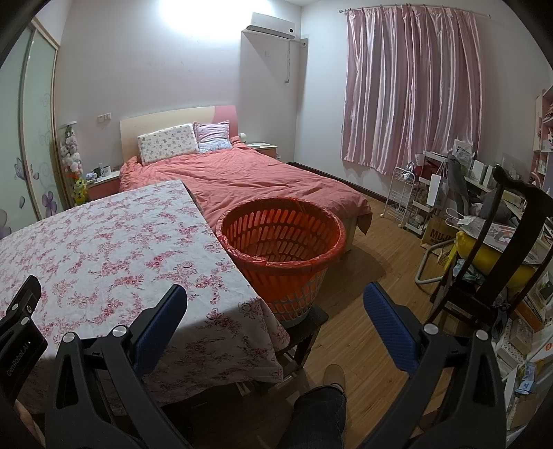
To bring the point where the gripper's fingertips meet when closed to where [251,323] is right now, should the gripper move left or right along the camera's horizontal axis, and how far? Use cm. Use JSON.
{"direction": "left", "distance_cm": 3.6}

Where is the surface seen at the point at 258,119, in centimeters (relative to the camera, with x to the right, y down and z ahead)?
(-26.0, -149.2, 276.1)

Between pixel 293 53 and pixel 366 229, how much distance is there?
293.8 centimetres

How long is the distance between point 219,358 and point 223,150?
229.1 centimetres

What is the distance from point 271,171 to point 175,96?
5.283 ft

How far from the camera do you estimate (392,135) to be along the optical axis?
6.390 feet

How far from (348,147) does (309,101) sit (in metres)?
1.020

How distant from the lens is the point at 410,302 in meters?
1.077

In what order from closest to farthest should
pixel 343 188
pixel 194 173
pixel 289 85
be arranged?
pixel 343 188 < pixel 194 173 < pixel 289 85

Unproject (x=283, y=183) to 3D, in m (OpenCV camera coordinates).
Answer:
(0.042, -0.269, 1.380)

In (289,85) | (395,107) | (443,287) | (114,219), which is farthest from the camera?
(289,85)

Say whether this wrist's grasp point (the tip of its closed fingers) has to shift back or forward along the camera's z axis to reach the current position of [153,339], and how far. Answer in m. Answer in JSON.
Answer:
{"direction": "back", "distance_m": 0.061}

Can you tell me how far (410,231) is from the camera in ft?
5.917

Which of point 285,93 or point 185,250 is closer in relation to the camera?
point 185,250

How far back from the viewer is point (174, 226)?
15.96 inches

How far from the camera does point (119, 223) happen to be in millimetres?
404

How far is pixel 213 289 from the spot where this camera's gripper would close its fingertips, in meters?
0.175

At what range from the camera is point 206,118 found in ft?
7.394

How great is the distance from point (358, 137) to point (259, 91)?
1495 mm

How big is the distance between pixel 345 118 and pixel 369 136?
0.399 metres

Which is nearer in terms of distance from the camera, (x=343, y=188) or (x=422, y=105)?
(x=343, y=188)

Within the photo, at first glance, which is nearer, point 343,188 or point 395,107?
point 343,188

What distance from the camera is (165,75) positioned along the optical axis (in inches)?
69.42

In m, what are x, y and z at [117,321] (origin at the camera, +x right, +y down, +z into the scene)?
(-0.206, 0.125, 0.198)

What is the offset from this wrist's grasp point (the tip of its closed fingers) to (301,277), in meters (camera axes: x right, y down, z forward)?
(0.041, 0.052, 0.223)

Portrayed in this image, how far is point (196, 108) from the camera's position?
2149mm

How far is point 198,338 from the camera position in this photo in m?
0.231
